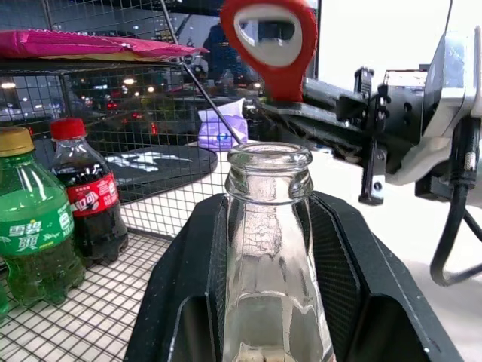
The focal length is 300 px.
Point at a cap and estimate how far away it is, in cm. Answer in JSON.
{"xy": [16, 139], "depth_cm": 22.0}
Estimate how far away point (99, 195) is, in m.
0.295
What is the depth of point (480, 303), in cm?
22.5
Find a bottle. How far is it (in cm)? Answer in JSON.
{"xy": [44, 264], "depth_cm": 24.8}
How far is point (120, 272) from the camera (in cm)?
31.5
